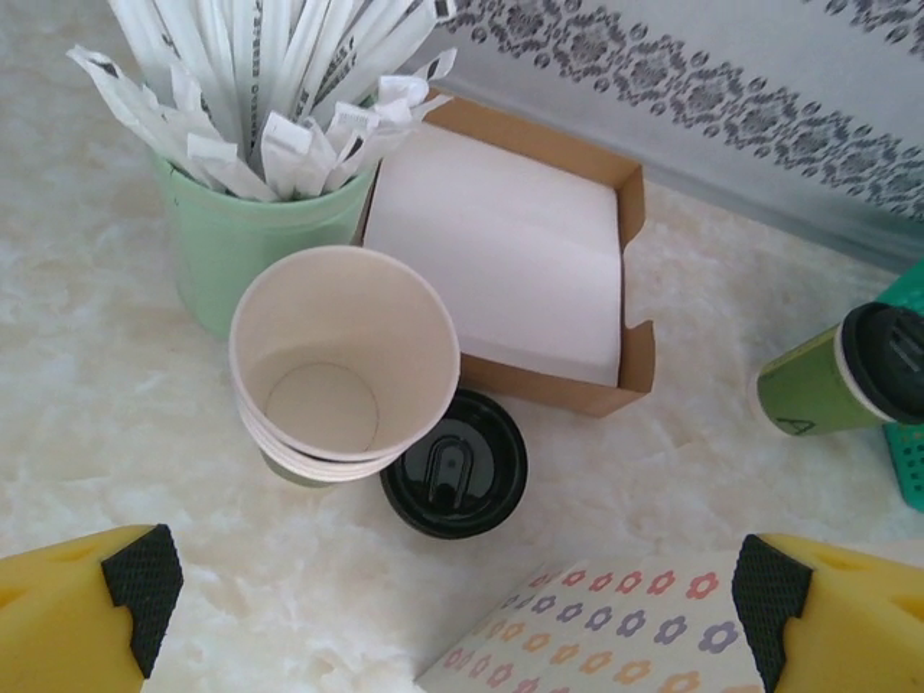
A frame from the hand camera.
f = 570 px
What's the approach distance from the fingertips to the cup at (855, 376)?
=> The cup at (855, 376): 10.5 inches.
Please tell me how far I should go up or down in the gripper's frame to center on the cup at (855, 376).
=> The up/down move of the end effector in its own frame that lines it up with the cup at (855, 376) is 4.3 inches down.
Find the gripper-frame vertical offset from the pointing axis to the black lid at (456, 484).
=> For the arm to point straight at the black lid at (456, 484), its up/down shift in the gripper's frame is 6.2 inches down.
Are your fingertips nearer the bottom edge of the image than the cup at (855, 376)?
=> Yes.
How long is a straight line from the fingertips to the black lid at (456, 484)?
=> The fingertips are 10.3 inches from the black lid at (456, 484).
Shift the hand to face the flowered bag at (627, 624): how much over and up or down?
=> Move the gripper 2.8 inches right and 5.2 inches down.
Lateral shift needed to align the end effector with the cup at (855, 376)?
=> I'd say 10.6 inches right.
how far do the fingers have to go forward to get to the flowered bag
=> 3.6 inches.
